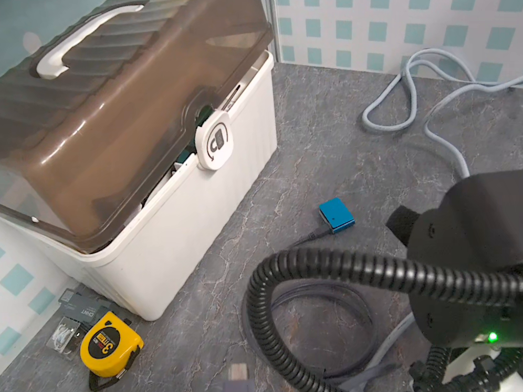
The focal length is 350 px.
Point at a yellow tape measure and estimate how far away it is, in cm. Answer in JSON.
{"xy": [112, 344], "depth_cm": 37.0}
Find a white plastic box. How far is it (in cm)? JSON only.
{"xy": [140, 269], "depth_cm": 33.9}
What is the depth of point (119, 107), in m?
0.278
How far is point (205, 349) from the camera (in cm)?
37.3
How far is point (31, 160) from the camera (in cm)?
24.4
